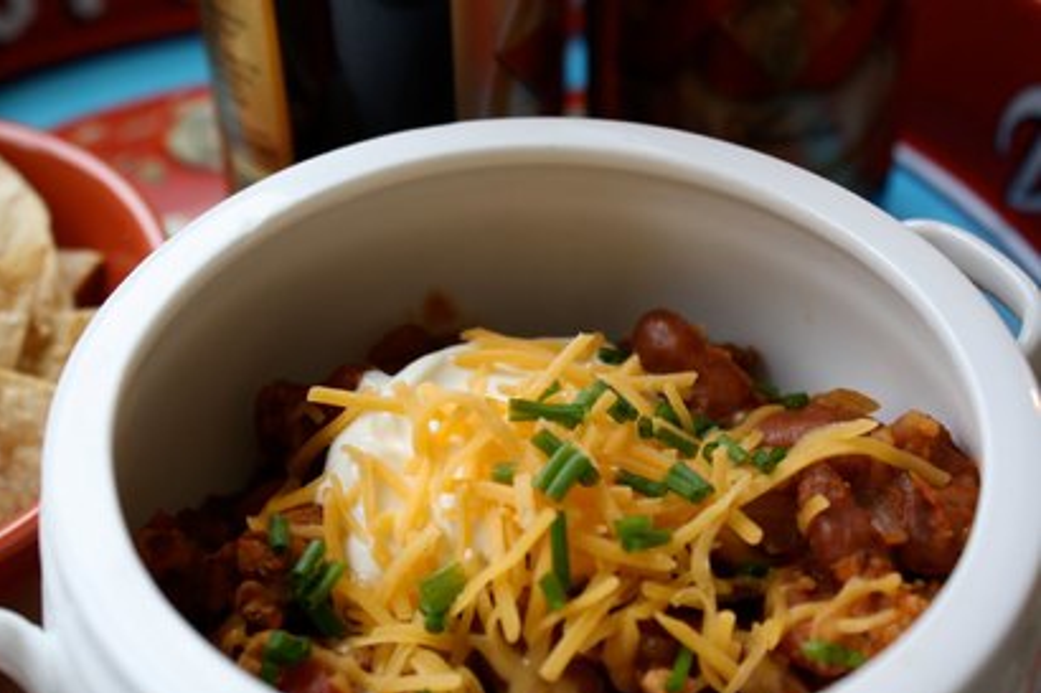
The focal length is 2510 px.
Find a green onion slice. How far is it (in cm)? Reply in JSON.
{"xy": [318, 587], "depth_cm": 27.0}
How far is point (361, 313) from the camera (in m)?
0.312
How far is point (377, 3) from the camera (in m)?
0.342
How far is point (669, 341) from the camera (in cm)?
29.4
